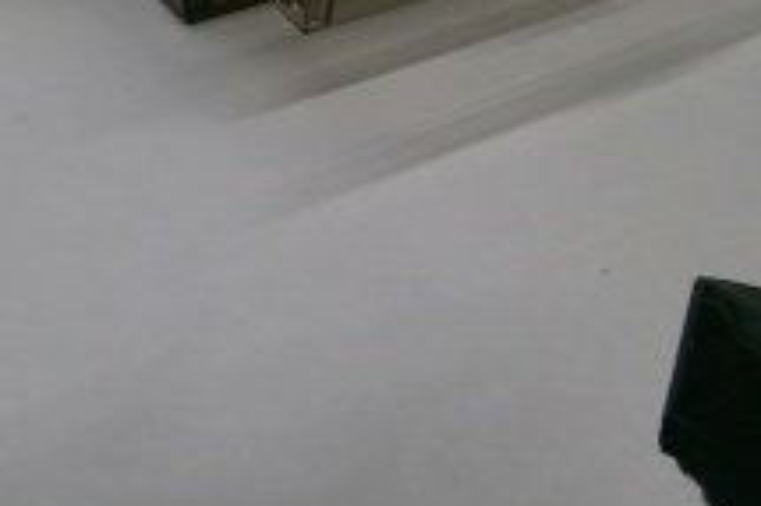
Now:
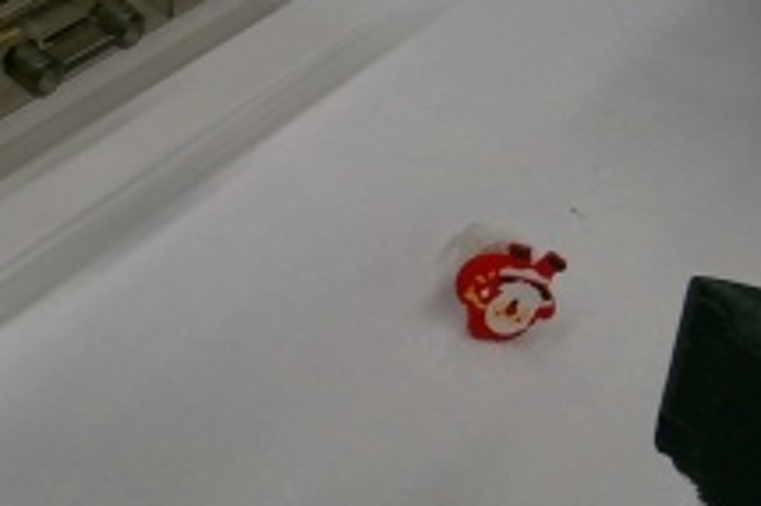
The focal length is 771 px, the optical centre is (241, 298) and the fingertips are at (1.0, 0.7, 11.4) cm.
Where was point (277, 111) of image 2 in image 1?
[752, 23]
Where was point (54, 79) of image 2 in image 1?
out of view
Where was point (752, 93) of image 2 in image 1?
out of view
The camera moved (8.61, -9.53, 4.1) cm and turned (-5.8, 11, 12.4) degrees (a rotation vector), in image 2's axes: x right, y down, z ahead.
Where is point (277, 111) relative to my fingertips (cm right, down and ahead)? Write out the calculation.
In image 1: (752, 23)
Lens distortion: small
With the camera's turn undone = (752, 23) rotated by (5.8, -11, -12.4) degrees = (507, -122)
Disparity in y = -122 - 111 = -233 px
Pixels from centre = -122 - 298 = -420 px
Depth = (focal length × move down - pixels from centre × move ahead) / disparity = (771 × (-9.53) - (-420) × 4.1) / (-233) = (-7347.63 - (-1722)) / (-233) = -5625.63 / (-233) = 24.1 cm
Right of the camera = (x - centre x) × depth / focal length = (277 - 241) × 24.1 / 771 = 1.1 cm
Down from the camera = (y - centre y) × depth / focal length = (111 - 298) × 24.1 / 771 = -5.8 cm
Offset = (right, down, depth) - fingertips = (1.1, -5.8, 24.1) - (1.0, 0.7, 11.4) = (0.1, -6.5, 12.7) cm
Between the fingers? no
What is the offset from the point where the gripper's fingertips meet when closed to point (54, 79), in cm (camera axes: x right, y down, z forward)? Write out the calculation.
In image 1: out of view, so can't triangulate
Depth by eye ≈ 17.5 cm
Right of the camera = (x - centre x) × depth / focal length = (54 - 241) × 17.5 / 771 = -4.2 cm
Down from the camera = (y - centre y) × depth / focal length = (79 - 298) × 17.5 / 771 = -5.0 cm
Offset = (right, down, depth) - fingertips = (-4.2, -5.0, 17.5) - (1.0, 0.7, 11.4) = (-5.2, -5.7, 6.1) cm
Between the fingers? no
